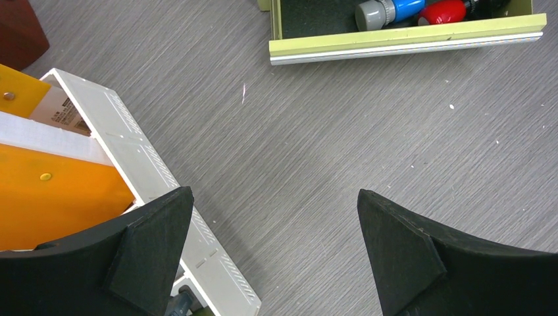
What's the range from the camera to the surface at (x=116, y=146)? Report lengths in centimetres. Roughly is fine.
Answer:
29
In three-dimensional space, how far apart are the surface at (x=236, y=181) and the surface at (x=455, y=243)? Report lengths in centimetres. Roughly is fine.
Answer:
29
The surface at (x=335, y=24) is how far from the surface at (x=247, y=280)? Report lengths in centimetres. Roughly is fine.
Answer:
32
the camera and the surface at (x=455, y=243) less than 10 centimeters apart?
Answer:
yes
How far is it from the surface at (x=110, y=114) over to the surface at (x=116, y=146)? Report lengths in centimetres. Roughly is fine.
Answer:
6
